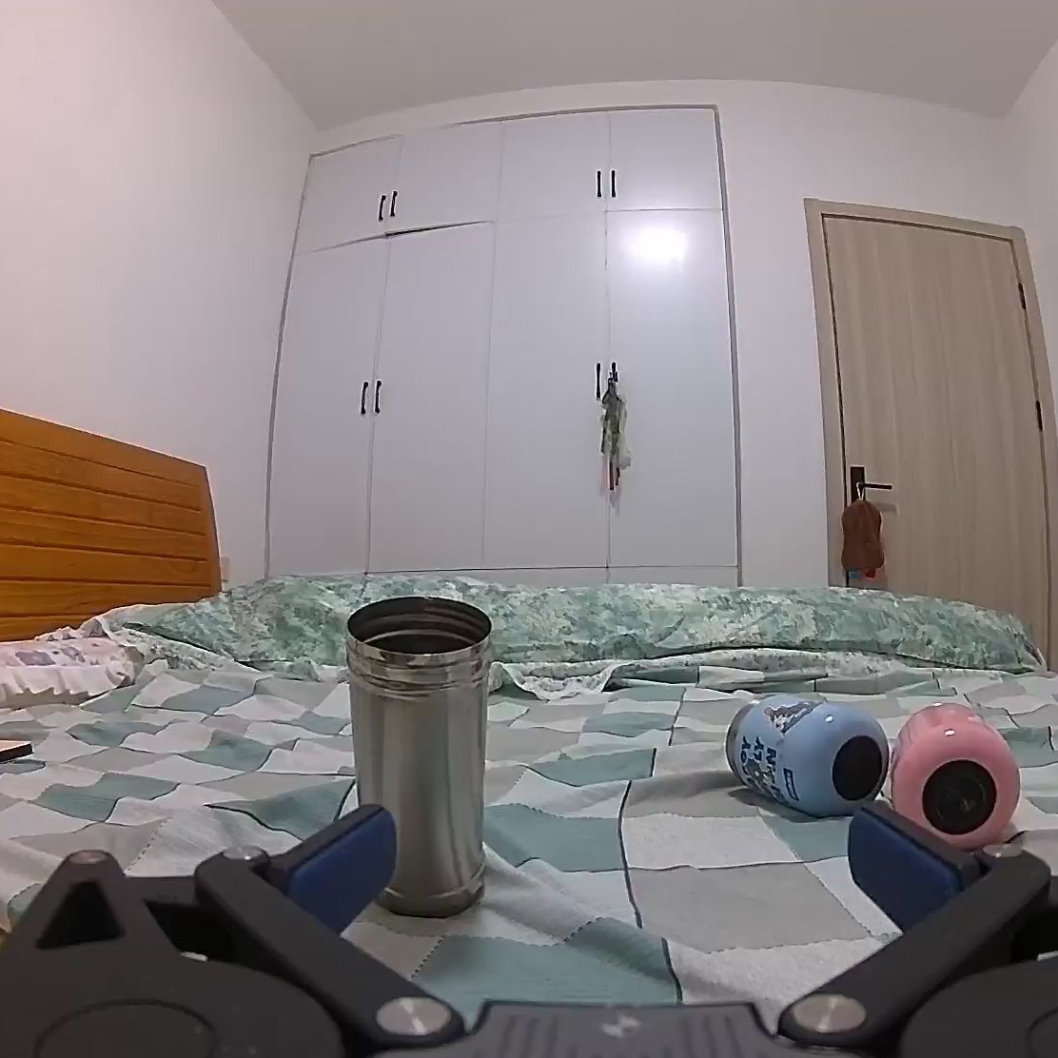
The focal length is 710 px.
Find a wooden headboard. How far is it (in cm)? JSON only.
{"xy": [28, 514], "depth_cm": 115.3}
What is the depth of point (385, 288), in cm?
236.9
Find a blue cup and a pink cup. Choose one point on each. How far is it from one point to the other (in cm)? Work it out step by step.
Blue cup: at (805, 755), depth ≈ 47.1 cm
Pink cup: at (957, 776), depth ≈ 37.8 cm
Gap in the image plane ≈ 7.2 cm
Depth gap = 47.1 - 37.8 = 9.3 cm
Distance = sqrt(gap in the image plane^2 + depth gap^2) = sqrt(7.2^2 + 9.3^2) = 11.8 cm
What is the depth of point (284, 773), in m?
0.575
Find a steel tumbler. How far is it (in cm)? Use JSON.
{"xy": [419, 751], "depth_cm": 29.0}
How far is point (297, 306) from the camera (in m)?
2.394
